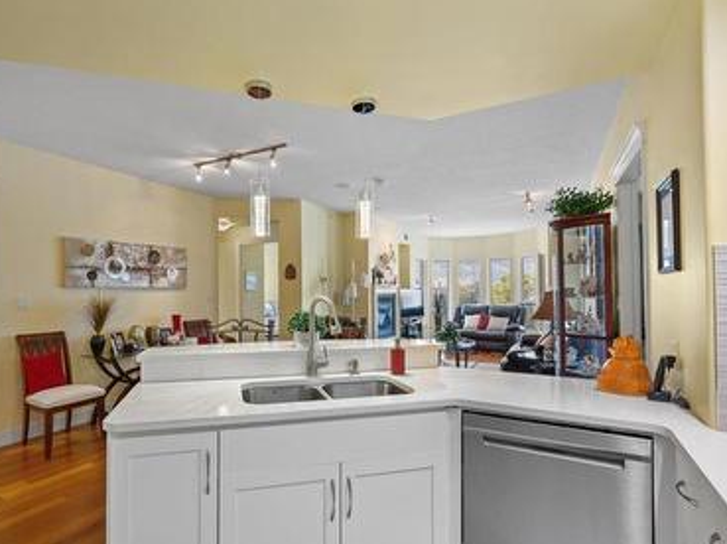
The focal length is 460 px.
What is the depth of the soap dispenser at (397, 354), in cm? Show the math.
Edges: (396, 337), (398, 375)
Actual size ≈ 19.6 cm
Size in pixels = √((398 - 396)² + (375 - 337)²) = 38 px
Depth = focal length × actual size / size in pixels = 460 × 19.6 / 38 = 237.3 cm
